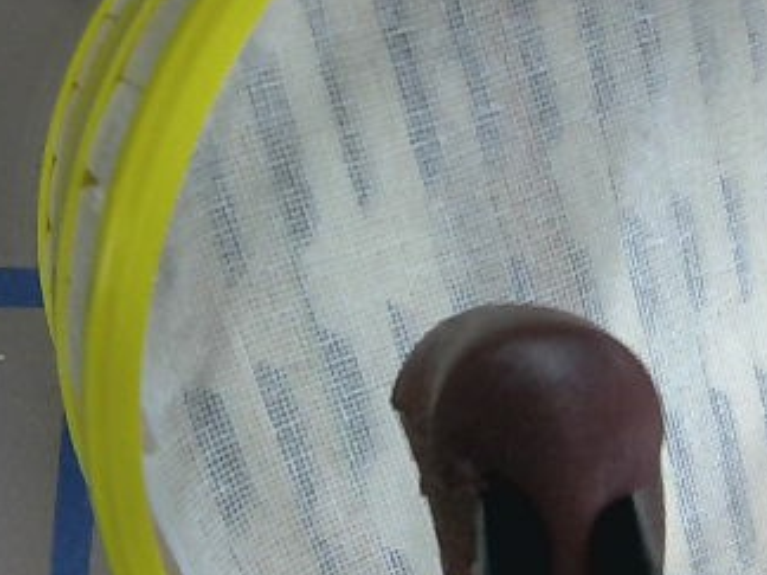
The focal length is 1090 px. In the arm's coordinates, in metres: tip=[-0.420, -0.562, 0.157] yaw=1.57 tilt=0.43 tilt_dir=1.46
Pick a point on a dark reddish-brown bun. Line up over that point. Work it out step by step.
Dark reddish-brown bun: at (524, 429)
Spot straight below the gripper: (374, 370)
Offset right in the image ≈ -0.012 m (measured in the arm's xy plane; from this camera angle, the point appears right of the landing spot)
Offset up in the image ≈ 0.024 m (measured in the arm's xy plane; from this camera angle, the point appears below the landing spot)
Image right, in the arm's axes = (cos(yaw), sin(yaw)) = (cos(1.57), sin(1.57)) = (0.001, 1.000)
Image up, in the arm's axes = (-sin(yaw), cos(yaw)) = (-1.000, 0.001)
Move = offset right × image right + offset up × image up = -0.012 × (0.001, 1.000) + 0.024 × (-1.000, 0.001) = (-0.024, -0.012) m
Target = tip + move = (-0.420, -0.562) + (-0.024, -0.012) = (-0.444, -0.574) m
Distance to move = √((-0.024)² + (-0.012)²) = 0.027 m
Lined up before the move (within 0.02 m)? 0.027 ≥ 0.02, so no
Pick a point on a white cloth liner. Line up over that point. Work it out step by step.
White cloth liner: at (652, 95)
Spot straight below the gripper: (374, 370)
Offset right in the image ≈ 0.069 m
Offset up in the image ≈ 0.054 m
Image right, in the arm's axes = (cos(yaw), sin(yaw)) = (cos(1.57), sin(1.57)) = (0.001, 1.000)
Image up, in the arm's axes = (-sin(yaw), cos(yaw)) = (-1.000, 0.001)
Move = offset right × image right + offset up × image up = 0.069 × (0.001, 1.000) + 0.054 × (-1.000, 0.001) = (-0.054, 0.069) m
Target = tip + move = (-0.420, -0.562) + (-0.054, 0.069) = (-0.474, -0.493) m
Distance to move = √((-0.054)² + 0.069²) = 0.088 m
Lined up before the move (within 0.02 m)? 0.088 ≥ 0.02, so no
